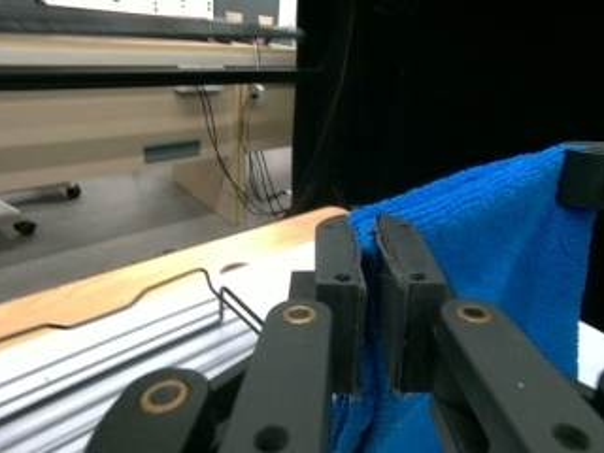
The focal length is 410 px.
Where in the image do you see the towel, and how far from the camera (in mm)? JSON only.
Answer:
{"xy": [487, 255], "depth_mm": 148}

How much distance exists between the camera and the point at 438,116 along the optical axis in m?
1.33

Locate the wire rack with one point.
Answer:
(93, 325)

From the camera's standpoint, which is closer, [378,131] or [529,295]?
[529,295]

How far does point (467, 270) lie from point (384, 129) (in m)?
1.46

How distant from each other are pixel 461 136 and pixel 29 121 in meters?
1.29

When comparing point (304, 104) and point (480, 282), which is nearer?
point (480, 282)

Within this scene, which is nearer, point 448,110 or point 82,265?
point 448,110

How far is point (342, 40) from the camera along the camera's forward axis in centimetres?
133.0

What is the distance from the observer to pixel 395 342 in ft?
0.26

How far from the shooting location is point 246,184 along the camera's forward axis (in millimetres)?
1807

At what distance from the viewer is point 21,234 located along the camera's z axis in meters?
1.60

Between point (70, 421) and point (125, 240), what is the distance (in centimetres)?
143.6

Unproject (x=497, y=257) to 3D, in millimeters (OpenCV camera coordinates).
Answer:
(75, 12, 153)

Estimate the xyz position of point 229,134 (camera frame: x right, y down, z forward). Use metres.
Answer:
(-0.279, -0.356, 1.606)

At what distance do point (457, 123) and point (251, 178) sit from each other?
3.018 feet

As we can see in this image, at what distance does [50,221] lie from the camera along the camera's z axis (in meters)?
1.70

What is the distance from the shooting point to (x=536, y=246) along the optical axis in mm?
167

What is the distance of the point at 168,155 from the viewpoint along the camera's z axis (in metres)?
1.51
